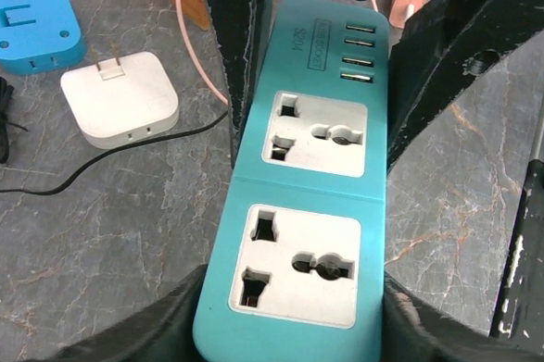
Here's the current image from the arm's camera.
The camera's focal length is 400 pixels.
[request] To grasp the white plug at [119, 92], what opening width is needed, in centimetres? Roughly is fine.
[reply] About 6 cm.
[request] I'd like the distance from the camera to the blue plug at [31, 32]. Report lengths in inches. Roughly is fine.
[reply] About 10 in from the camera.
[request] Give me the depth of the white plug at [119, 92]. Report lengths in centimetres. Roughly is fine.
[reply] The white plug at [119, 92] sits about 26 cm away.
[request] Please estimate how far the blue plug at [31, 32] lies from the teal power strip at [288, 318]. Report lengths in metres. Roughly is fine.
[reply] About 0.27 m.
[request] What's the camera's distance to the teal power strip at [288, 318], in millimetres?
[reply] Somewhere near 104 mm.
